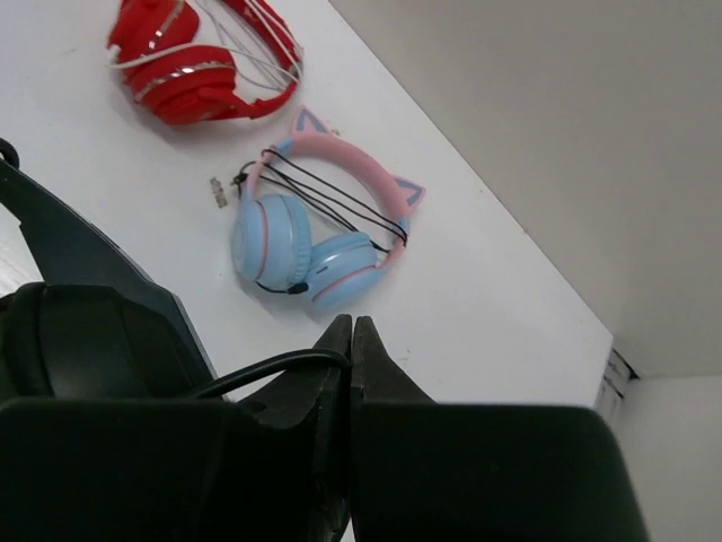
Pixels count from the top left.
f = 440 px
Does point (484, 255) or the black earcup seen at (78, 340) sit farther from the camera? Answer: Point (484, 255)
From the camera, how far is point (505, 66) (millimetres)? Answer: About 507 millimetres
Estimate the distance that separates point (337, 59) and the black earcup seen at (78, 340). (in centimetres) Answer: About 52.7 centimetres
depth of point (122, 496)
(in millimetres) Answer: About 30 millimetres
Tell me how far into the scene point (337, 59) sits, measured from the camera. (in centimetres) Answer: About 55.5 centimetres
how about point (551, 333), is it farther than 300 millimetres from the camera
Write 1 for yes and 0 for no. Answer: 1
